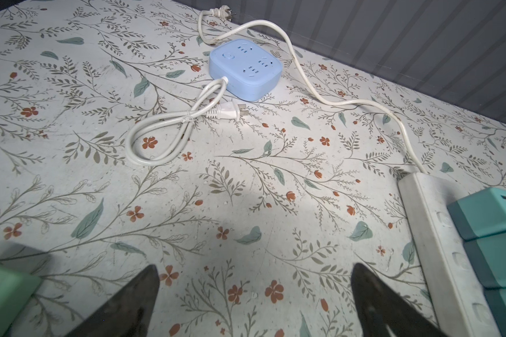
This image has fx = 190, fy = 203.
If the box drawn around the white power strip located at (x=463, y=314) is expanded until it covers the plug located at (x=230, y=110) too, which vertical edge of the box stays where it was, the right or left one?
right
To reach the plug located at (x=230, y=110) starting at the white power strip located at (x=463, y=314), which would be the wrong way to move in the image, left or right?
right
